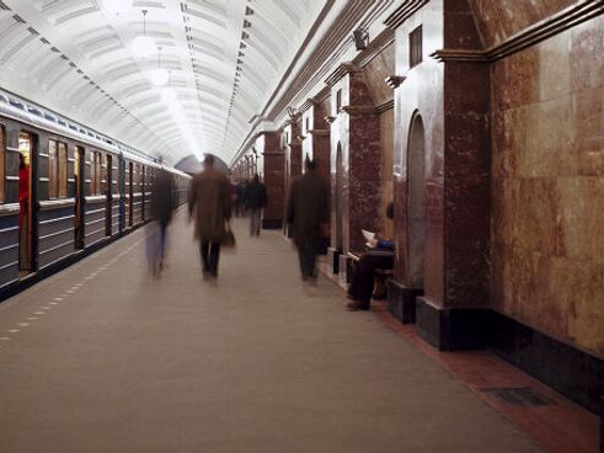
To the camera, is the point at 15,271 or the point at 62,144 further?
the point at 62,144

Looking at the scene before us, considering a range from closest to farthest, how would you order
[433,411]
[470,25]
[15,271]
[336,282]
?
1. [433,411]
2. [470,25]
3. [15,271]
4. [336,282]

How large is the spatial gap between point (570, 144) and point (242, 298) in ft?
15.6

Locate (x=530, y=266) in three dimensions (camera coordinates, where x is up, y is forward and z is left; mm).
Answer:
(-278, 5421, -1587)

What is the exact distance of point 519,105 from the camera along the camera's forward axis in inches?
220

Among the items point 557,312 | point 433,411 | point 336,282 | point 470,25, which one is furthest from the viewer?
point 336,282

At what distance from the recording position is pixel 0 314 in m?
7.54

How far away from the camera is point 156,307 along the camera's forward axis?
8093 mm

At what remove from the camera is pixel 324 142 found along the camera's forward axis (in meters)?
14.3

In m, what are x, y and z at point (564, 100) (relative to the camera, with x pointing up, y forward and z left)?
(0.80, 4.94, -1.66)

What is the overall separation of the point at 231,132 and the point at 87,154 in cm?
2559

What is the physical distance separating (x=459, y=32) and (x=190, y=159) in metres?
62.5

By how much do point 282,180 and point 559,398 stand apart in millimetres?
19345

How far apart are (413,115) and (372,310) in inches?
85.3

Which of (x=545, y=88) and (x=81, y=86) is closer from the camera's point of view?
(x=545, y=88)

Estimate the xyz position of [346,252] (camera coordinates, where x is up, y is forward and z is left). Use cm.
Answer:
(-37, 1094, -62)

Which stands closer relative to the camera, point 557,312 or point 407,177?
point 557,312

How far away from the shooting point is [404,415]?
13.6 feet

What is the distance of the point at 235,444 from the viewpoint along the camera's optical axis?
359 centimetres

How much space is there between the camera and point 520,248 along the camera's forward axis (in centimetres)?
559

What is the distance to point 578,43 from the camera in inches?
187

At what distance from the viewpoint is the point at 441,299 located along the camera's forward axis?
6119 millimetres

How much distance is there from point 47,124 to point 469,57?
6.43 metres
